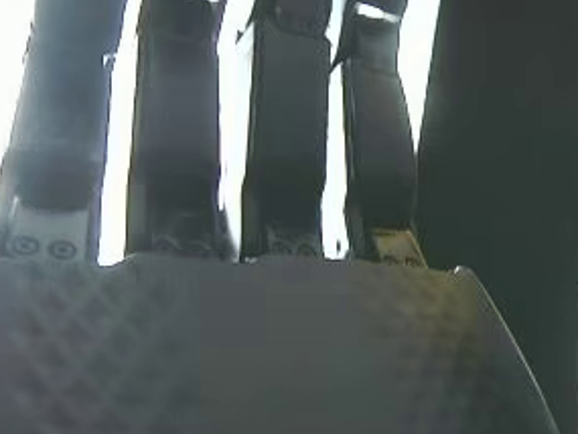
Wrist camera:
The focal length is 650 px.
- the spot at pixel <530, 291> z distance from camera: 675 millimetres.
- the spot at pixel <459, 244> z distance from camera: 666 millimetres.
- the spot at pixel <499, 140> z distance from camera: 634 millimetres.
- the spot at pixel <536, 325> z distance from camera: 679 millimetres.
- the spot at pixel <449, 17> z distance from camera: 585 millimetres.
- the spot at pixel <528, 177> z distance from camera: 646 millimetres.
